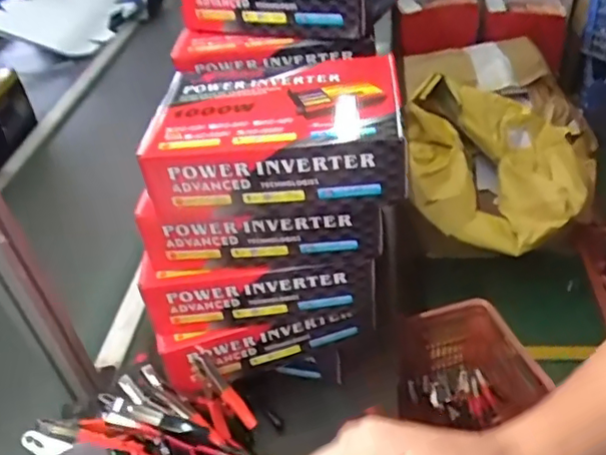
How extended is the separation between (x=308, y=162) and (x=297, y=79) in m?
0.148

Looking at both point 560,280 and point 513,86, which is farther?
point 513,86

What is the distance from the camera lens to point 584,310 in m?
1.799

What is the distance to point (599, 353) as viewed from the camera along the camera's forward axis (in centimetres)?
41.5

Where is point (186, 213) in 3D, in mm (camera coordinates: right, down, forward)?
(-124, -14, 649)

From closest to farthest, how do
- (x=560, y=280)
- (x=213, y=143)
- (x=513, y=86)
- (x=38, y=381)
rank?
(x=213, y=143), (x=38, y=381), (x=560, y=280), (x=513, y=86)

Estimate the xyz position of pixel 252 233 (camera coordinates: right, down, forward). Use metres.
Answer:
(-0.054, 0.006, 0.658)

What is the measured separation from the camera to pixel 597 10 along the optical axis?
7.114 ft

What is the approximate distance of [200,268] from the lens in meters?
0.690

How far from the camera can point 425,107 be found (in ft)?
6.378

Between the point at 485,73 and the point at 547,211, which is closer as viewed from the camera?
the point at 547,211

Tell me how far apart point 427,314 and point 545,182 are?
616mm

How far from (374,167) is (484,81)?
1.804 metres

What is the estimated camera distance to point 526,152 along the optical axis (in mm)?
1874

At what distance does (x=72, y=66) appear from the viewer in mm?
2316

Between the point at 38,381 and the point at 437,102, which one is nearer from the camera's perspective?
the point at 38,381

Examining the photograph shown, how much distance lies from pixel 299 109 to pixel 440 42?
1.882m

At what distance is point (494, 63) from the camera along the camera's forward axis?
7.477 feet

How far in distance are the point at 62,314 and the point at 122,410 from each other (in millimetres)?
215

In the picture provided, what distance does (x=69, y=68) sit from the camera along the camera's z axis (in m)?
2.324

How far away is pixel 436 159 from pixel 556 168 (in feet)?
1.153

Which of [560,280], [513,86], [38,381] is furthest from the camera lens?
[513,86]

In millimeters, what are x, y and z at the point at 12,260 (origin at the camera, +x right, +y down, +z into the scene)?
(-321, 36, 675)
